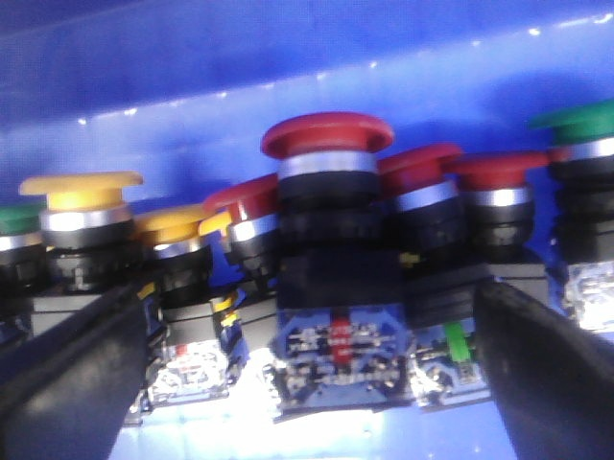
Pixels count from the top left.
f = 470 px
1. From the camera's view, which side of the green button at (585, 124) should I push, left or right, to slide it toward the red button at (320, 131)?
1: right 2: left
1: right
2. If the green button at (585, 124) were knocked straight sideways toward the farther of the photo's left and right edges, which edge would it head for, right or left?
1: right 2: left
2: left
